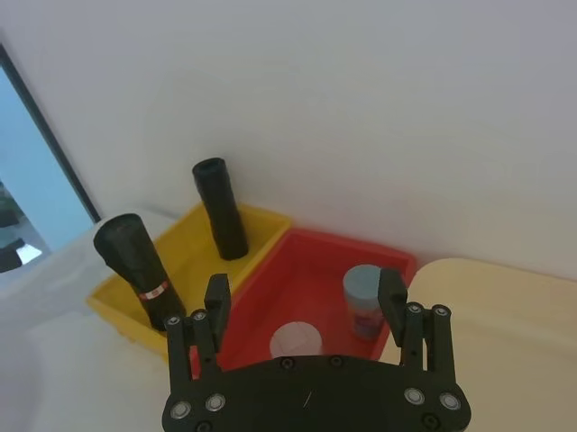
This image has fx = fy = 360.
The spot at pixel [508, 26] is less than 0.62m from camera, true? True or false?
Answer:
True.
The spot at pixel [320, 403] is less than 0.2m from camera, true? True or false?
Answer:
True.
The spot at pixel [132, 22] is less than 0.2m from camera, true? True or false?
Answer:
False.
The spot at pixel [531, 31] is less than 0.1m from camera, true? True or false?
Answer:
False.
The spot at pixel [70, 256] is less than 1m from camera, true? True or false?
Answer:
True.
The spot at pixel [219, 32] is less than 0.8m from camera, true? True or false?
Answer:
True.
